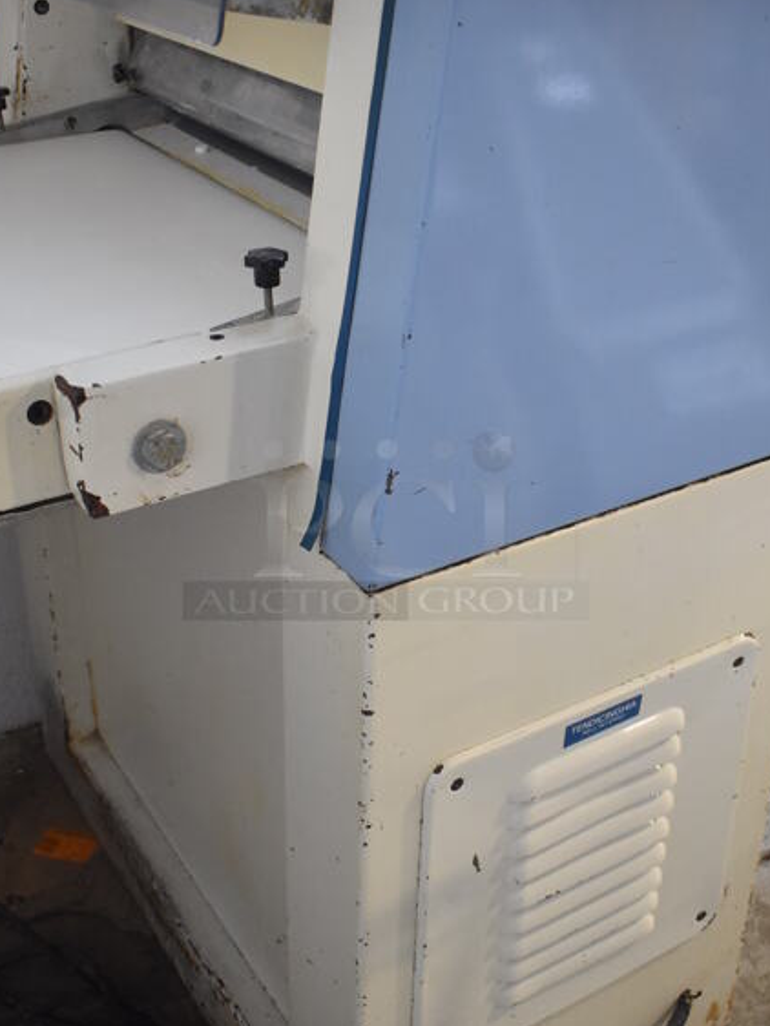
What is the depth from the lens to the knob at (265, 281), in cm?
77.6
